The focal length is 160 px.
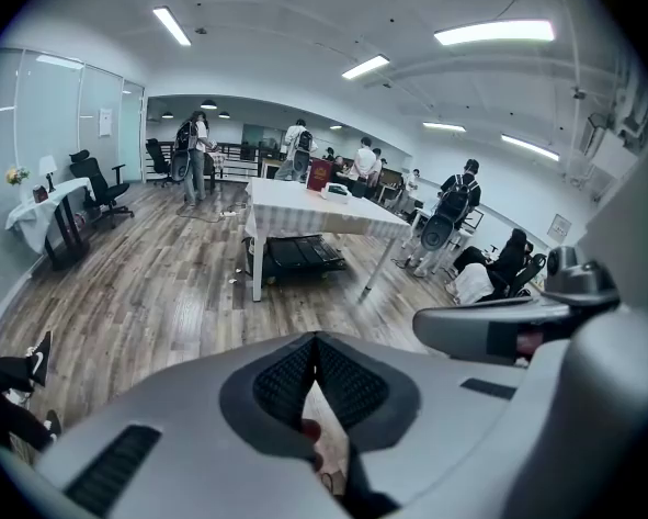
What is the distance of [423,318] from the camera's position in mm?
110

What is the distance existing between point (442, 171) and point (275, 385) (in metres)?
6.261

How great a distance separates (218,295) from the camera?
3.608 ft

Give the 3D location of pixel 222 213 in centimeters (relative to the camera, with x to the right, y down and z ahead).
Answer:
(-149.6, -67.3, 213.0)

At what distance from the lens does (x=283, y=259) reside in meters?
1.379

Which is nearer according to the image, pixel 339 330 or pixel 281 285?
pixel 339 330

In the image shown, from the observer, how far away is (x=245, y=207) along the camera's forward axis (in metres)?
2.473

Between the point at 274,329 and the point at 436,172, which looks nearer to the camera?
the point at 274,329

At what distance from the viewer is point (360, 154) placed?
9.539ft

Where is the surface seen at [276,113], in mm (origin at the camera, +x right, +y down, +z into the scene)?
(-1456, -4633, 4053)

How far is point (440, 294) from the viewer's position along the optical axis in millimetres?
1998

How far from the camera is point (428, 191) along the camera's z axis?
15.644 ft

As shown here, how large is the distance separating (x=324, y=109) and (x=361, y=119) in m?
1.152

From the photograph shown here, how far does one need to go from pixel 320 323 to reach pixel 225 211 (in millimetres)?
2153

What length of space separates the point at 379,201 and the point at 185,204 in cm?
537.4

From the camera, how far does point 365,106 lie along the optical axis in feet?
11.633

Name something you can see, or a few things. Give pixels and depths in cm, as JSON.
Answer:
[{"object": "table", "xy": [294, 207], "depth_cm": 84.1}]

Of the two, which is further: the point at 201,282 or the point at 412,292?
the point at 412,292
